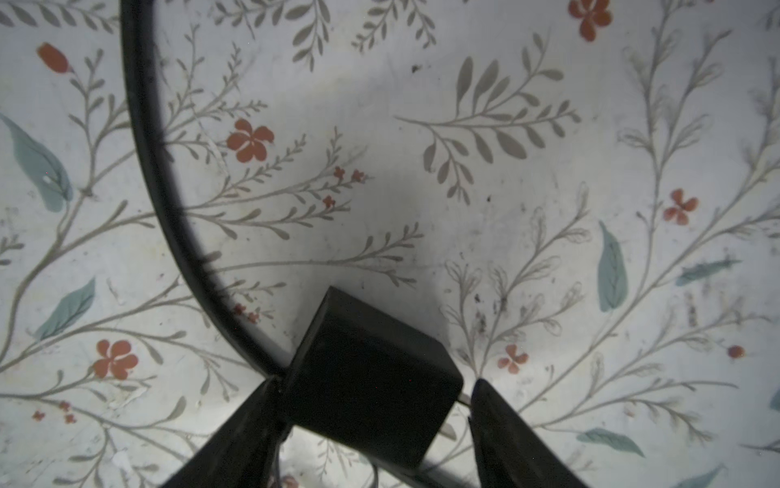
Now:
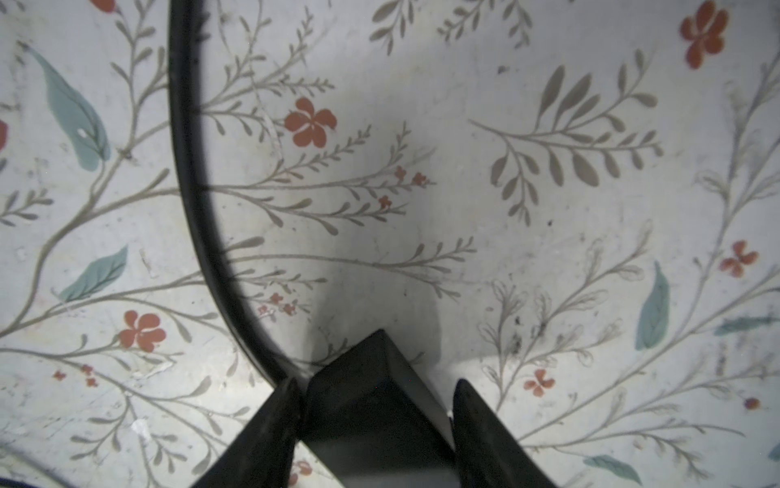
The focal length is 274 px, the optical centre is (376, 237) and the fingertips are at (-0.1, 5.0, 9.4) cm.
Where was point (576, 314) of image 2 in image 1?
[533, 283]
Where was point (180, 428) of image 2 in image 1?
[160, 456]
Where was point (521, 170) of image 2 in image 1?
[451, 153]
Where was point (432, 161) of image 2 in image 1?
[366, 158]
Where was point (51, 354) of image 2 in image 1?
[29, 395]
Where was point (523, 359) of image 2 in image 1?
[491, 336]
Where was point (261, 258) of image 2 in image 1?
[220, 271]
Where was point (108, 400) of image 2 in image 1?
[87, 435]
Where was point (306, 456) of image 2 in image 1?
[291, 470]
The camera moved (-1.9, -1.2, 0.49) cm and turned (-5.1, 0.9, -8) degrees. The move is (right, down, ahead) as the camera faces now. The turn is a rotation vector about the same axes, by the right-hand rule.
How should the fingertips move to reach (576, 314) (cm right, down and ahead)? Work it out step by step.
Same point in image 1: (533, 283)
Lens distortion: small
Without the rotation = (533, 283) rotated by (5.1, -0.9, 8) degrees = (519, 279)
Parallax in x = 519 - 576 = -57 px
Pixels from centre = 519 - 376 = 143 px
Depth = (focal length · move right - pixels from centre · move ahead) / parallax = (274 · (-1.9) - 143 · 0.49) / (-57) = (-520.6 - 70.07) / (-57) = -590.67 / (-57) = 10.4 cm
Right of the camera ≈ 7.6 cm
Down from the camera ≈ 2.7 cm
From the fingertips = (right, down, depth) - fingertips = (7.6, 2.7, 10.4) - (-0.1, 5.0, 9.4) = (7.7, -2.3, 1.0) cm
Between the fingers? no
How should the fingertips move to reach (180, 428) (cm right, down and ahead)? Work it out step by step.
Same point in image 1: (160, 456)
Lens distortion: small
Without the rotation = (160, 456) rotated by (5.1, -0.9, 8) degrees = (140, 391)
Parallax in x = 140 - 180 = -40 px
Pixels from centre = 140 - 376 = -236 px
Depth = (focal length · move right - pixels from centre · move ahead) / parallax = (274 · (-1.9) - (-236) · 0.49) / (-40) = (-520.6 - (-115.64)) / (-40) = -404.96 / (-40) = 10.1 cm
Right of the camera ≈ -7.2 cm
Down from the camera ≈ 6.6 cm
From the fingertips = (right, down, depth) - fingertips = (-7.2, 6.6, 10.1) - (-0.1, 5.0, 9.4) = (-7.1, 1.6, 0.7) cm
Between the fingers? no
